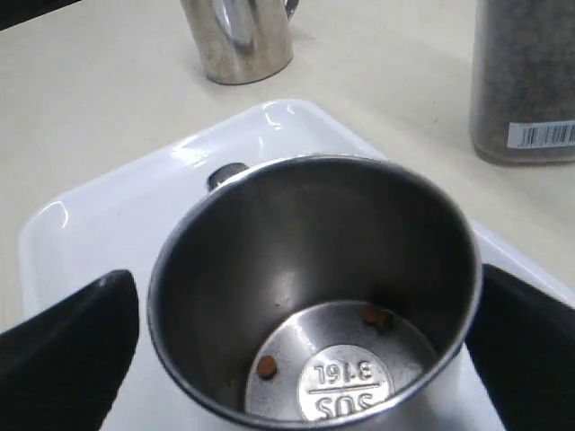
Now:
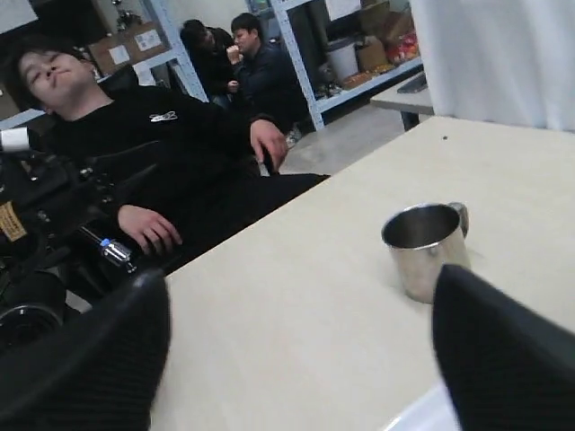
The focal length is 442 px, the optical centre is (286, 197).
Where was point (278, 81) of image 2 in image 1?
out of view
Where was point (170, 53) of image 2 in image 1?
out of view
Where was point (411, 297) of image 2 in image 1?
[207, 77]
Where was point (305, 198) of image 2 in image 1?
out of view
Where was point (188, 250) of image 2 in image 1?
out of view
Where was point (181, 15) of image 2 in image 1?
out of view
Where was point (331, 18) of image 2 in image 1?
out of view
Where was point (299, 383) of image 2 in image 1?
[21, 162]
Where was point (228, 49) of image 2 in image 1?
out of view
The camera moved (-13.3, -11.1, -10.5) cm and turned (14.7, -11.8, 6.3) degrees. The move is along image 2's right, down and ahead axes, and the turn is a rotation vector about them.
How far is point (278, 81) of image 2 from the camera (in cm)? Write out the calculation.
In image 1: out of view, so can't triangulate
Depth ≈ 326.1 cm
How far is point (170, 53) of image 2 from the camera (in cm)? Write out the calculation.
In image 1: out of view, so can't triangulate
Depth ≈ 261.8 cm
